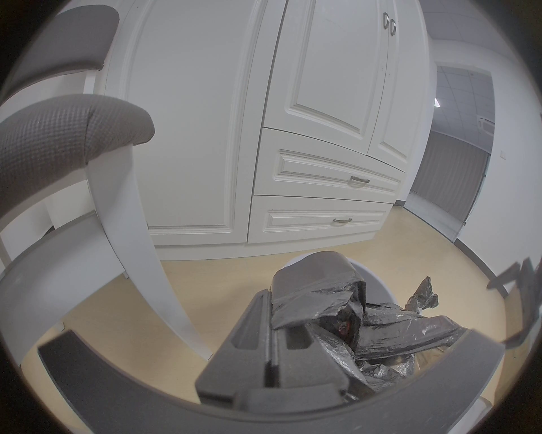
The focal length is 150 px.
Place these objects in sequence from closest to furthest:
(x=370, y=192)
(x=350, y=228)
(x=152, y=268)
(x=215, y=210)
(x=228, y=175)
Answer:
(x=152, y=268) → (x=228, y=175) → (x=215, y=210) → (x=370, y=192) → (x=350, y=228)

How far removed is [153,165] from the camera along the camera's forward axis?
286 mm

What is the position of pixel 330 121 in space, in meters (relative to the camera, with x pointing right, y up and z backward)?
(0.171, 0.274, -0.355)

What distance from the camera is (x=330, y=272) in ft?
0.256

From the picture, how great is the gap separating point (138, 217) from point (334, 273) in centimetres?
11.7

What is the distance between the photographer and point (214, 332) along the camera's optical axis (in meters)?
0.299

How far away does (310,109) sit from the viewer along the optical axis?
12.79 inches

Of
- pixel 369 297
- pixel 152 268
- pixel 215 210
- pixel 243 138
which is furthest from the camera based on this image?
pixel 215 210

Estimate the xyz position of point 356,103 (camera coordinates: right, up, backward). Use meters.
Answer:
(0.266, 0.352, -0.341)

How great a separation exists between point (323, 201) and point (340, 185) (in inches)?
3.43

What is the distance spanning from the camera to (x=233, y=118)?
0.957 feet

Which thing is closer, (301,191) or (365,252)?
(301,191)

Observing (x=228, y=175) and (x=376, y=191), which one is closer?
(x=228, y=175)

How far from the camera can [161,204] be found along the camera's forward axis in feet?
1.116

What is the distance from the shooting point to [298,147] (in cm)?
37.2

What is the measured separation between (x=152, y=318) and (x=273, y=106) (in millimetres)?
634

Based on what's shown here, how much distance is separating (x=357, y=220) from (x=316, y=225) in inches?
9.29

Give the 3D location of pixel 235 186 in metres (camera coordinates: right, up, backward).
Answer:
(-0.092, 0.083, -0.383)

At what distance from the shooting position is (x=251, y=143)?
33.4 centimetres

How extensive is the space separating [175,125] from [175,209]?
217 mm

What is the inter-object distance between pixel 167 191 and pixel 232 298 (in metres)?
0.350

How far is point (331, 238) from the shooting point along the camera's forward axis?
647 mm
